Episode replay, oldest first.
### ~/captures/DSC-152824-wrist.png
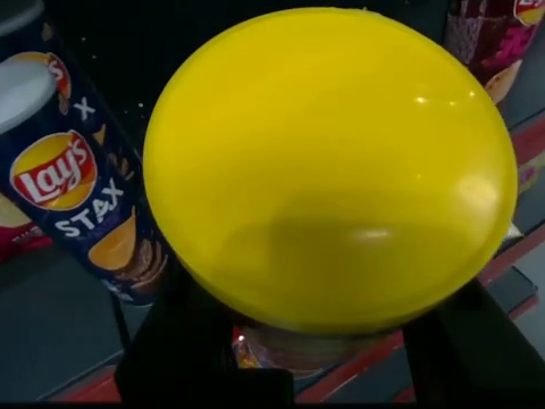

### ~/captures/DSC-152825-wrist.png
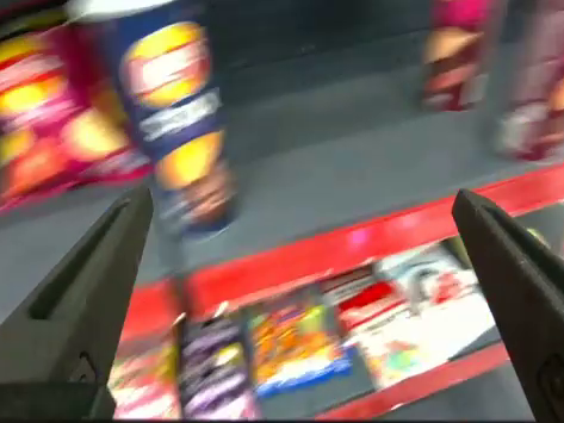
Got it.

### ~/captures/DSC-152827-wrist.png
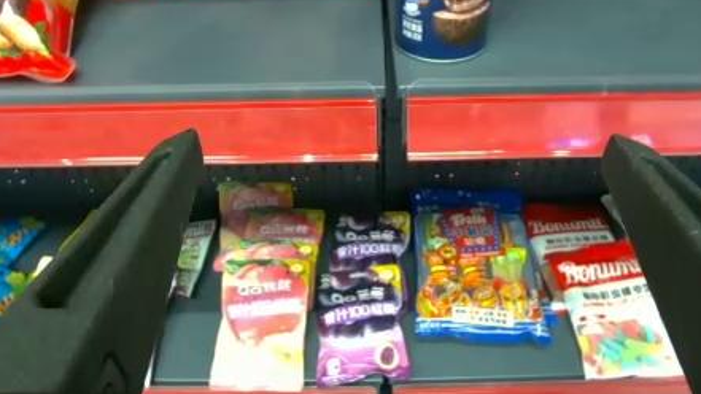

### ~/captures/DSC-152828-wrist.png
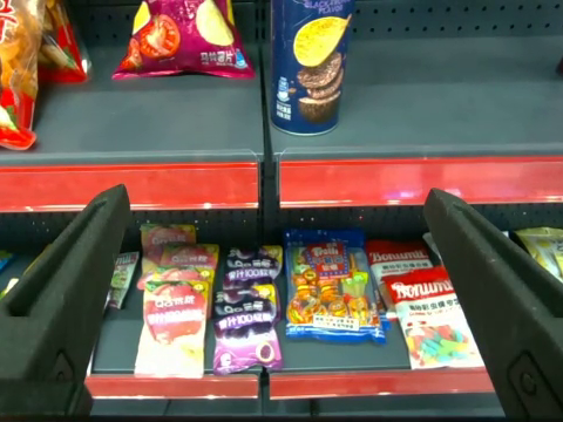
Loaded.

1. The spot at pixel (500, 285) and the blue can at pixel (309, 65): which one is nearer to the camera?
the spot at pixel (500, 285)
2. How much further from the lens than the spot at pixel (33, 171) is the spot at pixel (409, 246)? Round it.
19 inches
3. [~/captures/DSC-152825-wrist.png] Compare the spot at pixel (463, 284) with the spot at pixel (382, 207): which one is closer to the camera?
the spot at pixel (382, 207)
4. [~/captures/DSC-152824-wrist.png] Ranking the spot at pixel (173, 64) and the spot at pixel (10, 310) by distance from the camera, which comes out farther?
the spot at pixel (173, 64)
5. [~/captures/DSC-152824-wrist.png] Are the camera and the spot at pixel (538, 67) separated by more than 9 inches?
yes
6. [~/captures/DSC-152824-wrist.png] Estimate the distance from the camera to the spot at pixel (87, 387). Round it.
12 inches
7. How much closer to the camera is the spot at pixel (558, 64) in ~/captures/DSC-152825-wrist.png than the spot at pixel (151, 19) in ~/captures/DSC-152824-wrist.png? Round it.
4 inches
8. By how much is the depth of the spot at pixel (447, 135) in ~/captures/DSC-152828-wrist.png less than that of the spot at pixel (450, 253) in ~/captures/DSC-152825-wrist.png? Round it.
18 inches
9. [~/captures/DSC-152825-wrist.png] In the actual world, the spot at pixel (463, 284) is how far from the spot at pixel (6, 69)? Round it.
31 inches
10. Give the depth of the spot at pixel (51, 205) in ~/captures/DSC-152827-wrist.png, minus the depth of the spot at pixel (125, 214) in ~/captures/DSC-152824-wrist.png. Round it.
22 inches
